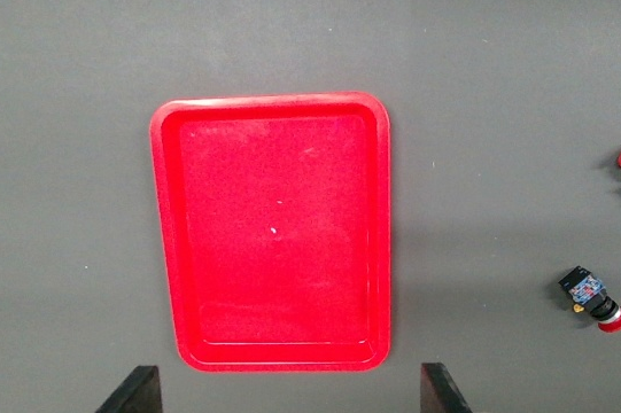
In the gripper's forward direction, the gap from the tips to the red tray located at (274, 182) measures 0.371 m.
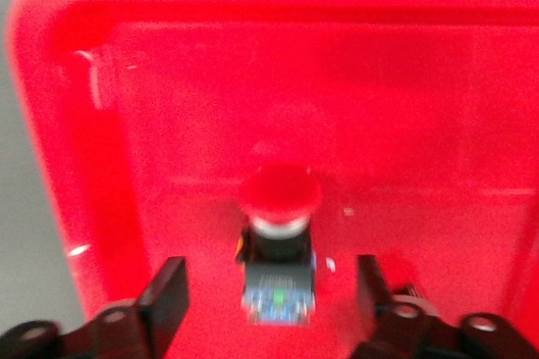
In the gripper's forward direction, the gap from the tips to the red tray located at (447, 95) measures 0.025 m.
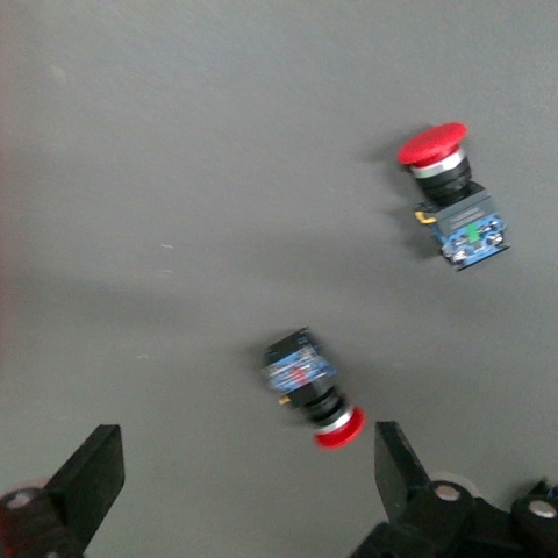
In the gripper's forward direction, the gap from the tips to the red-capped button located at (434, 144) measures 0.083 m.
